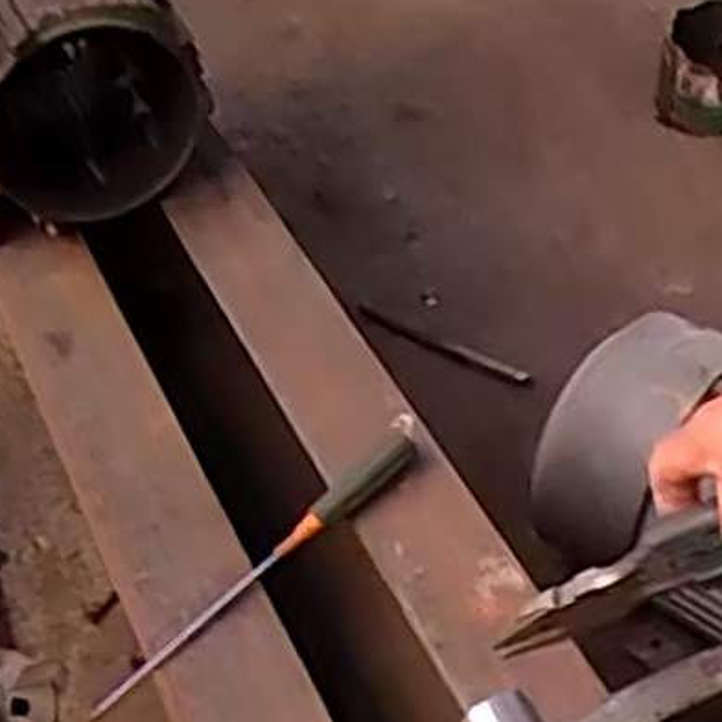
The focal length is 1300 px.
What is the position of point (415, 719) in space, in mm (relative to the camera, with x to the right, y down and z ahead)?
(40, 264, 950)

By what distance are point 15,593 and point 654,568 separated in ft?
2.801

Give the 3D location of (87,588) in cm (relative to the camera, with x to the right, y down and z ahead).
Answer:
(-26.2, 21.8, 124.6)

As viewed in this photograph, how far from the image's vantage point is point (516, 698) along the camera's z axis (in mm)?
573

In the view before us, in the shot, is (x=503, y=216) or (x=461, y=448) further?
(x=503, y=216)

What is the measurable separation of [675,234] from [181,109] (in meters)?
0.765

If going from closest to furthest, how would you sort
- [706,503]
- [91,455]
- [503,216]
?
1. [706,503]
2. [91,455]
3. [503,216]

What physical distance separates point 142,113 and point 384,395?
318 millimetres

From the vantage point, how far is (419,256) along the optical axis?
162.7 centimetres

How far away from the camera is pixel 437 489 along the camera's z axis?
83.1cm

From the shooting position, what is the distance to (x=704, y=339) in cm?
112.3

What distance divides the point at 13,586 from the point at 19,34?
23.09 inches

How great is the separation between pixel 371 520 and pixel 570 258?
87.9 centimetres

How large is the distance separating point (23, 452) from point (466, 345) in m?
0.504

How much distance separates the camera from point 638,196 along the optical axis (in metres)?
1.634

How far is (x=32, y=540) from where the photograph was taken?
1.314m

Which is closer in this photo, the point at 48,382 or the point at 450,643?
the point at 450,643

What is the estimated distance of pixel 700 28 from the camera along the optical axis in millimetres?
1612

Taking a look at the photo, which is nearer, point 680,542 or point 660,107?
point 680,542

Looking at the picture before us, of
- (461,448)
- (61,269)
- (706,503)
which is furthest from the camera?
(461,448)

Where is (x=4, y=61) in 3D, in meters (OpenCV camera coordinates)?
(-0.252, -0.212, 0.932)

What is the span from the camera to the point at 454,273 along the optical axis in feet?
5.238

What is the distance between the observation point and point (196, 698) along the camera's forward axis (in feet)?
2.442
